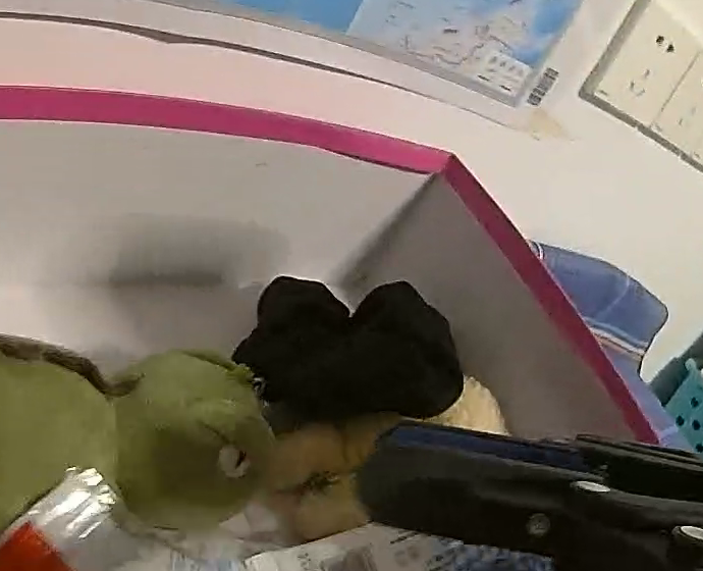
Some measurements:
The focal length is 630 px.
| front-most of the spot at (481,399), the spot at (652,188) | spot at (481,399) |
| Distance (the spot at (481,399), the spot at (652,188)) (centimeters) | 33 |
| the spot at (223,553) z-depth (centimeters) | 21 |
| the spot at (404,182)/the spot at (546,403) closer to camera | spot at (546,403) |
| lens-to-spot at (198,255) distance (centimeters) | 30 |
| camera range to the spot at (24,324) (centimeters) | 25 |
